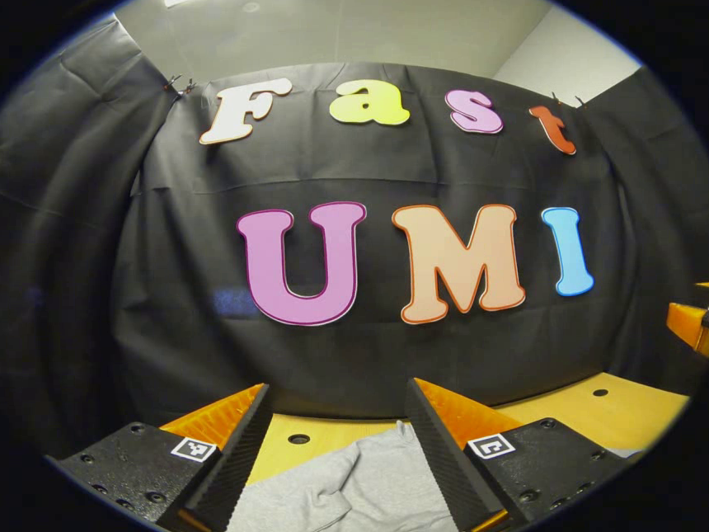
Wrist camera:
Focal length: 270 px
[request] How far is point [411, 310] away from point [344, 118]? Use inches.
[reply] That's roughly 24.8 inches.
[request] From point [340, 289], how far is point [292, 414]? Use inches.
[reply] It comes to 16.8 inches.
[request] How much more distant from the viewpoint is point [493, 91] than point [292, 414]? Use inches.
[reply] That's about 3.6 inches.
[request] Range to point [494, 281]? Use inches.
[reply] That's 23.5 inches.
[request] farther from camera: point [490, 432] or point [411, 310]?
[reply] Point [411, 310] is the farther one.
